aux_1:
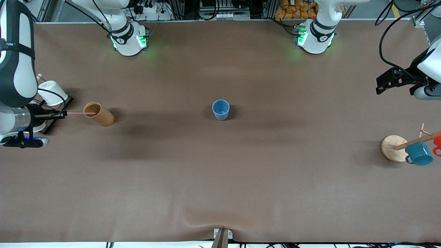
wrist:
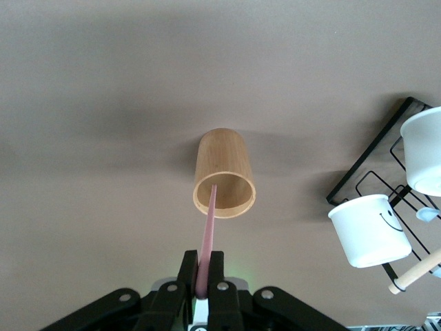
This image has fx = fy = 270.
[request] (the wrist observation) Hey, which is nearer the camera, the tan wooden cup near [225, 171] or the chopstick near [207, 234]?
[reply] The chopstick.
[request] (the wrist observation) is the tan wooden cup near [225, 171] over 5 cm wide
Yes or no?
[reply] Yes.
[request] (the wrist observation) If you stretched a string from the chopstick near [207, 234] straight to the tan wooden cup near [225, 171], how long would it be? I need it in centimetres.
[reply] 15.0 cm.
